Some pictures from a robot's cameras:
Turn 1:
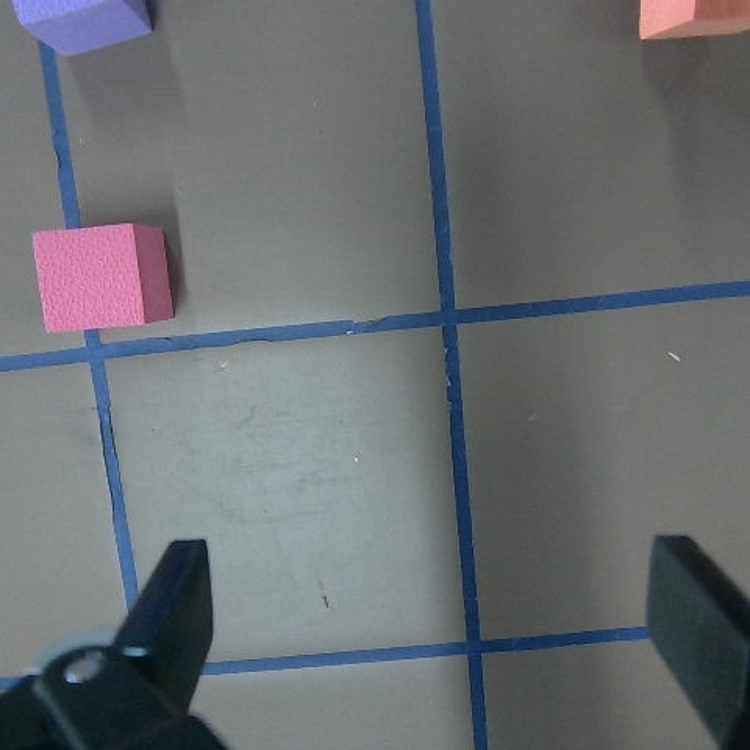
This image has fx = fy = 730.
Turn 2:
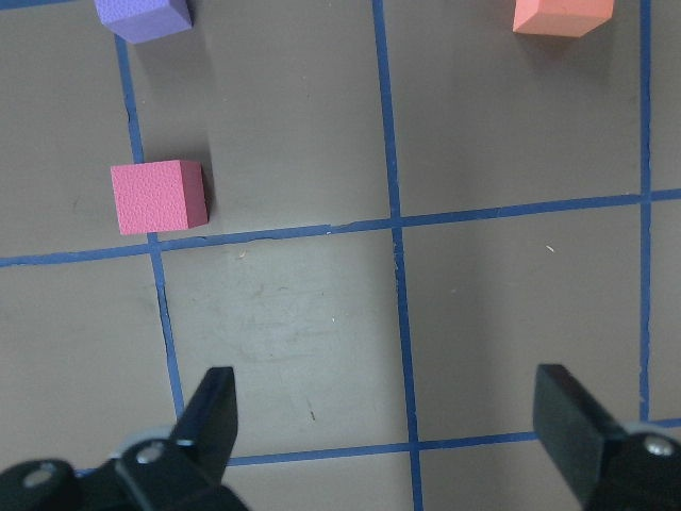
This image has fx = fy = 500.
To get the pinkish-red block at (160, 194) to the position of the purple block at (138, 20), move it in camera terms 1.4 centimeters left, 14.3 centimeters up and 1.0 centimeters back.
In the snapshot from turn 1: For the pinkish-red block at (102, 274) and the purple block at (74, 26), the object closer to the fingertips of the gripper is the pinkish-red block.
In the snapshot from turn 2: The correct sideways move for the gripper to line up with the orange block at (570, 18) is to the right.
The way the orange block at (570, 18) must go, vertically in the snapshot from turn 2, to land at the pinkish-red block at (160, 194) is down.
